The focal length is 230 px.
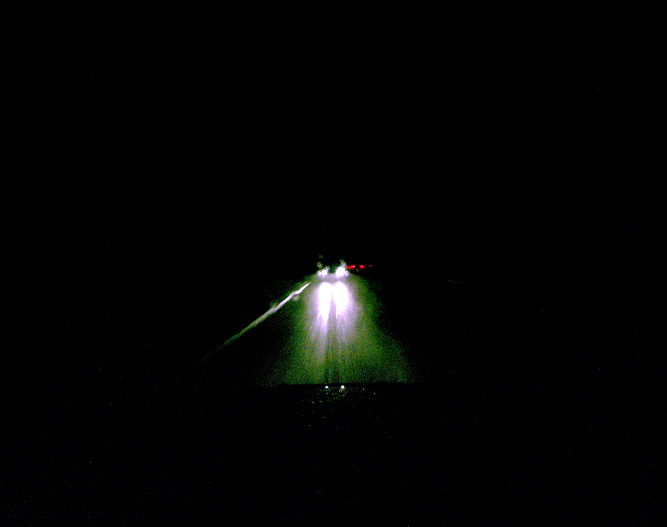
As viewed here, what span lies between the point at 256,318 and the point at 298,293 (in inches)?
263

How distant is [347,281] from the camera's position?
21083 millimetres

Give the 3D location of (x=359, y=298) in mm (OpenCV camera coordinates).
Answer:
(1139, 1492, 10929)

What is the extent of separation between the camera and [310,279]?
875 inches

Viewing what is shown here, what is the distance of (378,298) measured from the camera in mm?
10779

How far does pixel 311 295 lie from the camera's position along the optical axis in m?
12.6

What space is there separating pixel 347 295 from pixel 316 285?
6.69 metres

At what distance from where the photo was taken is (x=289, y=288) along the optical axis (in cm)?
1468

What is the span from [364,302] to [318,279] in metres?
15.1

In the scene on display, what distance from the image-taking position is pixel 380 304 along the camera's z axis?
30.3ft

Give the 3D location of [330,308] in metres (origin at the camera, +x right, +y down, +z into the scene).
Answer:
(-0.18, 1.59, 8.77)

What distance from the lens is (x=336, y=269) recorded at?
23.6 meters

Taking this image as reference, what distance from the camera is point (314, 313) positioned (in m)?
8.08

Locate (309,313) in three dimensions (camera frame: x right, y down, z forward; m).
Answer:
(-0.85, 1.62, 8.08)

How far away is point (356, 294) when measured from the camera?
40.5ft
